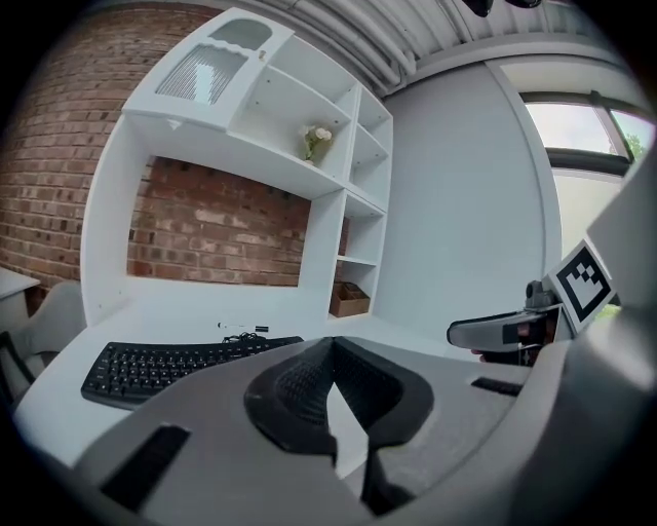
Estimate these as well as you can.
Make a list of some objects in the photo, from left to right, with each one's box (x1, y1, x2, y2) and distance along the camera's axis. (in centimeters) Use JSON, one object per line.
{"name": "white flower vase", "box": [301, 125, 333, 166], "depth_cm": 56.8}
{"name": "brown box", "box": [330, 283, 370, 317], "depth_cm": 68.9}

